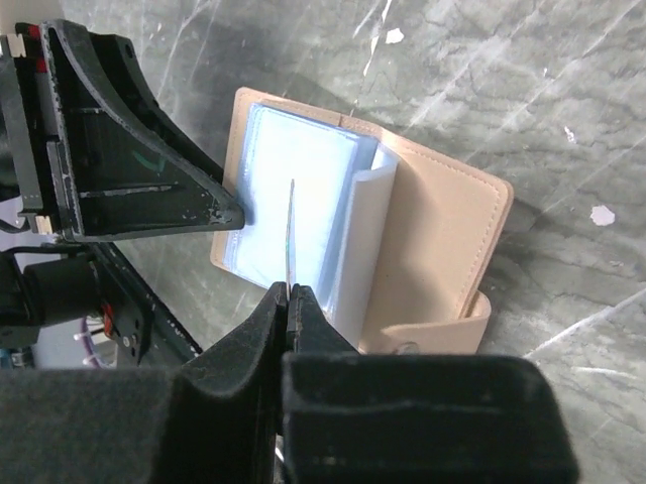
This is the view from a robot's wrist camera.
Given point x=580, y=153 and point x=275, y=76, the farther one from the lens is point x=275, y=76.
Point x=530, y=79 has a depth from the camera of 16.1 cm.
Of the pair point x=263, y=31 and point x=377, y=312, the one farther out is point x=263, y=31.
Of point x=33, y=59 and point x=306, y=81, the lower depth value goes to point x=33, y=59.
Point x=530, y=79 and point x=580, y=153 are 3.3 cm apart.
